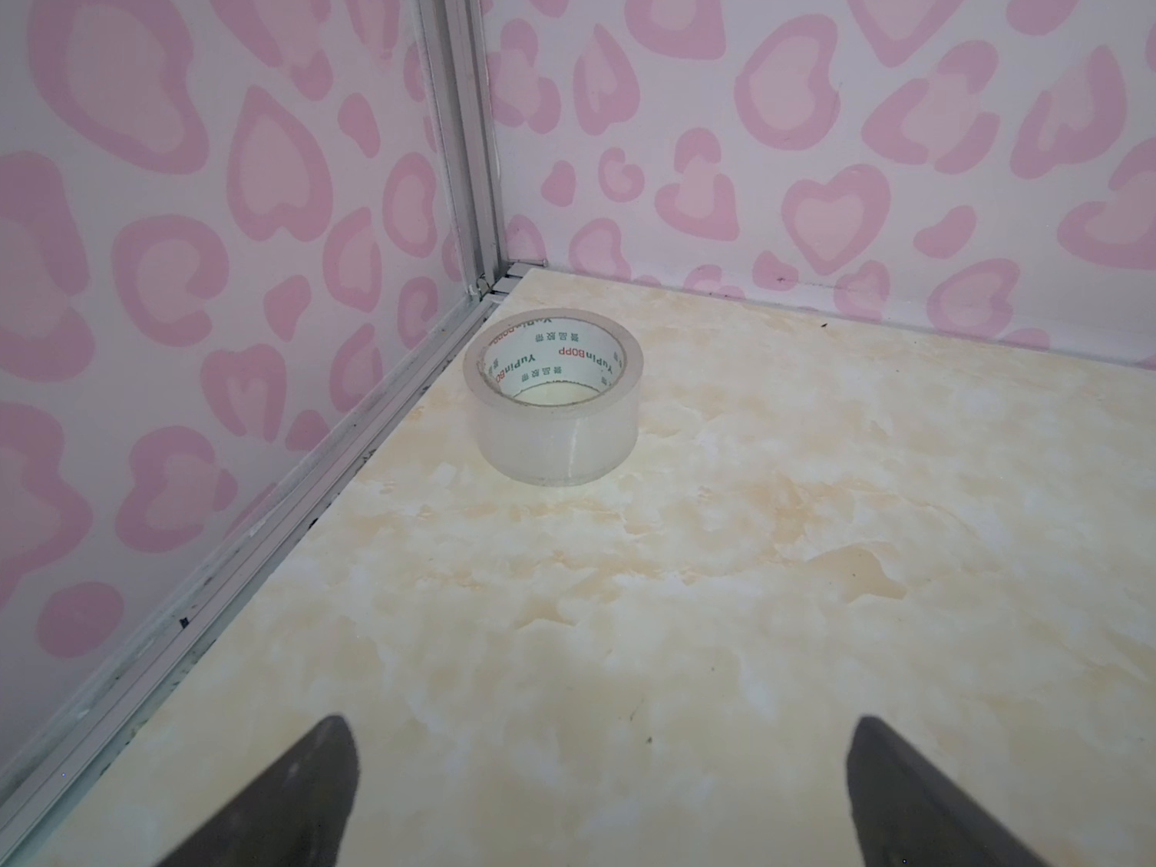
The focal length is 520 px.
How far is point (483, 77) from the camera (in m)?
0.40
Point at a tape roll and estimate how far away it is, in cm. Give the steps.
Position in the image: (556, 364)
Endpoints: (553, 309), (553, 484)
Size in the image = 484 − 309 = 175 px
Real size ≈ 10.4 cm
Distance = focal length × real size ÷ size in the image = 520 × 10.4 ÷ 175 = 30.9 cm
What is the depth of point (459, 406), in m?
0.33
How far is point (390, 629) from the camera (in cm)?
22.7
